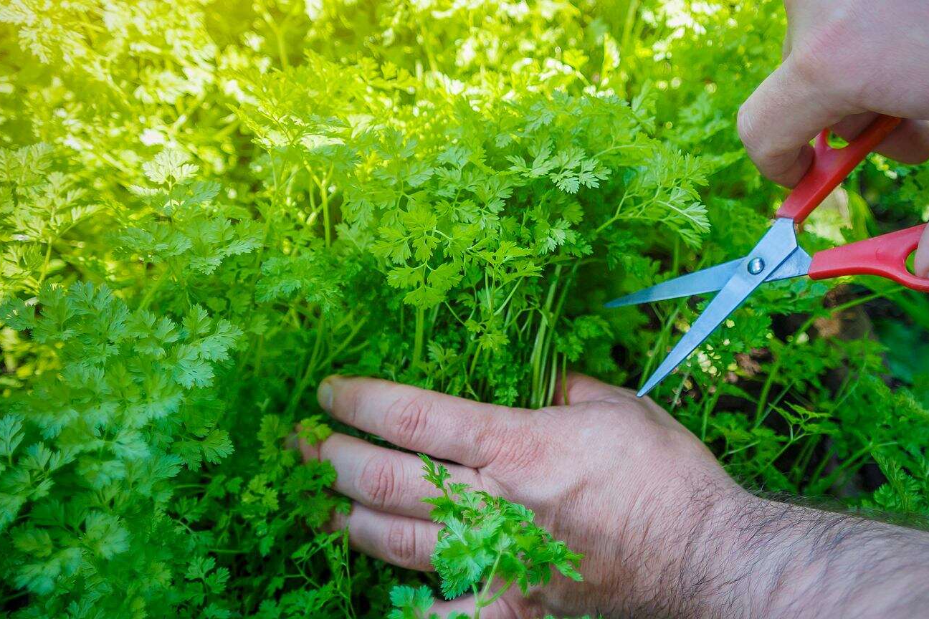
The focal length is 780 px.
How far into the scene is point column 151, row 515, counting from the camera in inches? Point column 151, row 515 is at a depth of 10.4in.
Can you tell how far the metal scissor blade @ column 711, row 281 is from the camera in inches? By my estimate, the metal scissor blade @ column 711, row 281 is 12.1in from the camera.
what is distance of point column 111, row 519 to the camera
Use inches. The depth at point column 111, row 519 is 9.8in.
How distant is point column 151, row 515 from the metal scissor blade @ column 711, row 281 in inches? The metal scissor blade @ column 711, row 281 and point column 151, row 515 are 8.7in apart.
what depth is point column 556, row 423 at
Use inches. From the viewpoint of this photo, point column 556, row 423 is 12.5in away.
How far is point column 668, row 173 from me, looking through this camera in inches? The distance from the camera to point column 668, row 173 is 11.4in.
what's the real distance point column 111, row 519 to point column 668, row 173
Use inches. Straight-line distance, point column 111, row 519 to point column 668, row 173: 8.8in.
